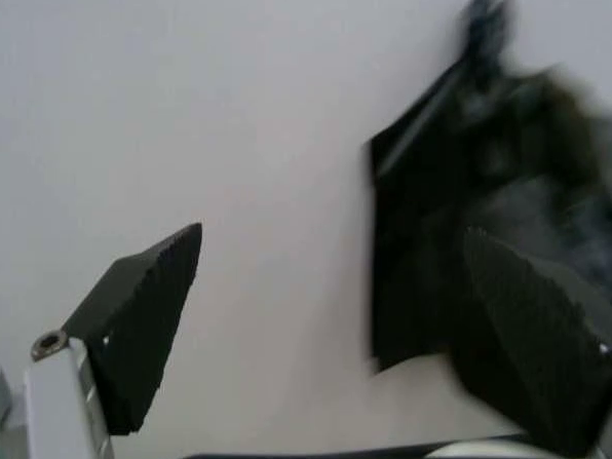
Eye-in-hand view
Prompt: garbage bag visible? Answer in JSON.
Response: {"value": true}

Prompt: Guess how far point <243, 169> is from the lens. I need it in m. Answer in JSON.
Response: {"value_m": 0.460}

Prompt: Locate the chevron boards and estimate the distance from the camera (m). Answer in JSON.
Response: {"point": null, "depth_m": null}

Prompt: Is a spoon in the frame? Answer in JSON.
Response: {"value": false}

